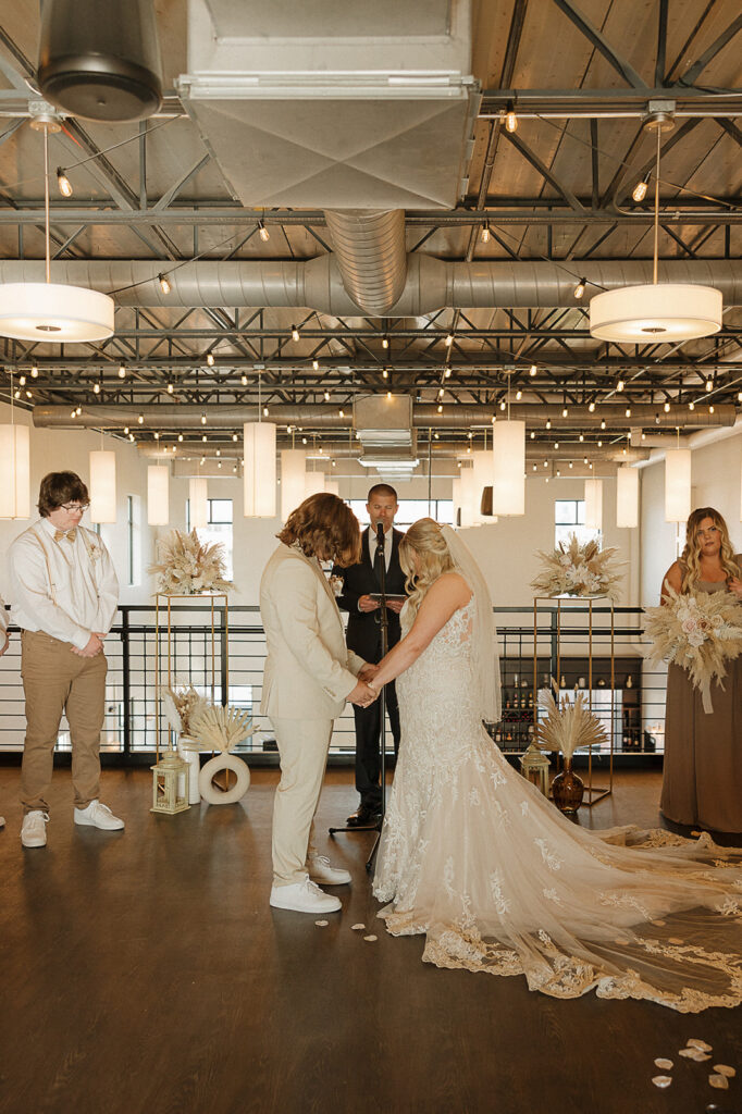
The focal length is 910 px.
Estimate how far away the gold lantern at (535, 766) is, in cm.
579.7
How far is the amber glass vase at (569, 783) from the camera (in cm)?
575.4
